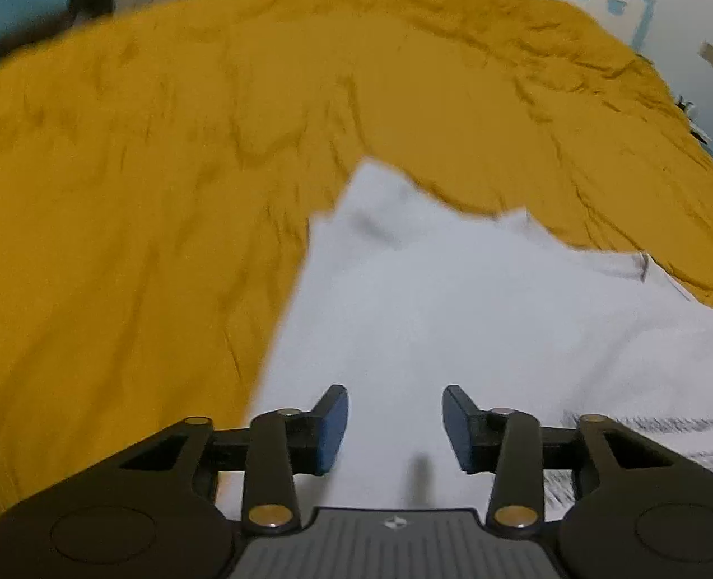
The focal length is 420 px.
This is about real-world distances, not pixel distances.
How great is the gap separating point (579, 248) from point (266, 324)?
31.5cm

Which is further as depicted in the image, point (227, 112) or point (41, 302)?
point (227, 112)

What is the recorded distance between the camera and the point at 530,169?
18.85 inches

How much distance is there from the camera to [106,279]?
0.233 meters

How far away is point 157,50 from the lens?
50.6cm

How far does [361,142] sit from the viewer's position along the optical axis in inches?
16.46

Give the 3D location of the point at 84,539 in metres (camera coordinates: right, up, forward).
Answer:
(-0.044, -0.039, 0.047)

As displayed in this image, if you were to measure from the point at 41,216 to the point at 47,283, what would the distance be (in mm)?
75

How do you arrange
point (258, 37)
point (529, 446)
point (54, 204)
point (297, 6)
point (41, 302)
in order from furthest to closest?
point (297, 6)
point (258, 37)
point (54, 204)
point (41, 302)
point (529, 446)

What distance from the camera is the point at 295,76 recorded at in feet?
1.684

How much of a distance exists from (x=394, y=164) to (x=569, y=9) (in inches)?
58.34

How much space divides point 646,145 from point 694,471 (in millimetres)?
933

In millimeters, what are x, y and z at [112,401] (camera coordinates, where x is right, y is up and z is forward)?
(-131, -58, 190)

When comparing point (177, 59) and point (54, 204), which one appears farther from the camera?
point (177, 59)

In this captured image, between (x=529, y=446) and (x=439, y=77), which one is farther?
(x=439, y=77)

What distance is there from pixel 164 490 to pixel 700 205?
2.833ft

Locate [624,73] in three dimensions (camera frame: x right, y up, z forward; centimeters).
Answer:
(92.0, 77.3, 111.3)

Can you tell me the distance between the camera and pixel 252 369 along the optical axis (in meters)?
0.222

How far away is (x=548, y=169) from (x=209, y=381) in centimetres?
47.9

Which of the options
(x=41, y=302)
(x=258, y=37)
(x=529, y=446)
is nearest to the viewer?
(x=529, y=446)

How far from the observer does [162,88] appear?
0.422m

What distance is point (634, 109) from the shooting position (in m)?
0.914

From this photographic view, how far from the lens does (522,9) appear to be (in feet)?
3.795
